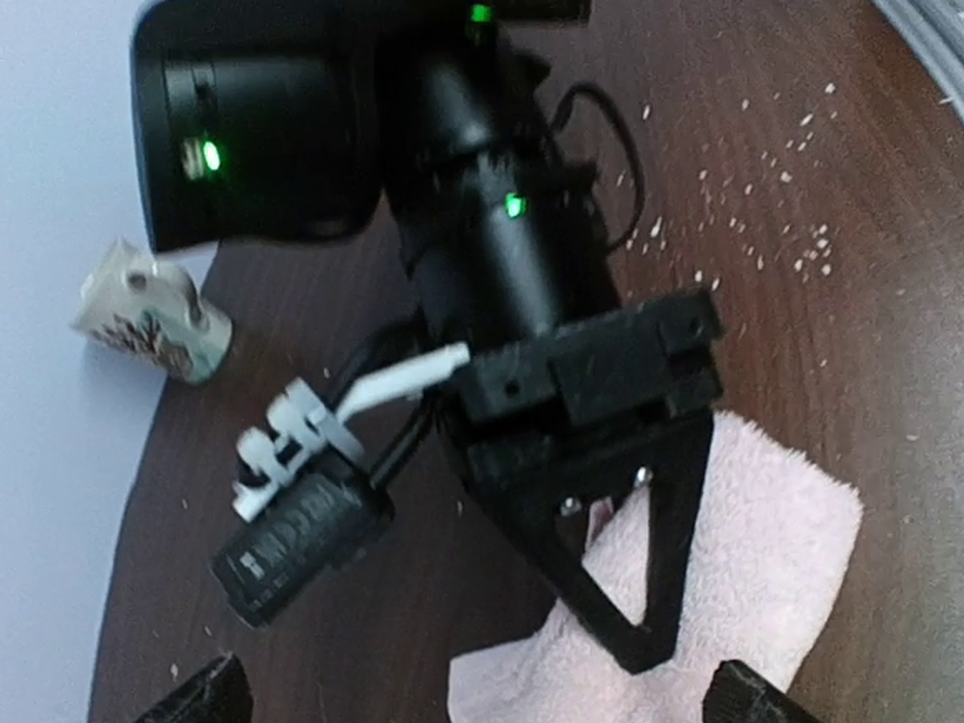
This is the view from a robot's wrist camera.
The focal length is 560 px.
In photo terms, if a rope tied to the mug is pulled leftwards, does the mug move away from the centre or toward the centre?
Away from the centre
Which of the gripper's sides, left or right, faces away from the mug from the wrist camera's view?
Right
